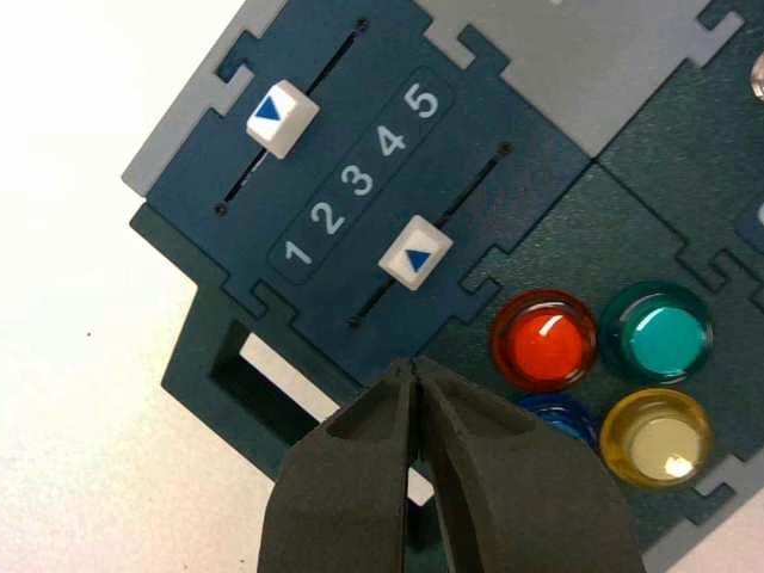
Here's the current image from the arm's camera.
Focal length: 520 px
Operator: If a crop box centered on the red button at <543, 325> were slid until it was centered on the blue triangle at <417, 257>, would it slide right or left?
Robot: left
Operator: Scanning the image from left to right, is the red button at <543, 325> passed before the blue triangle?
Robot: no
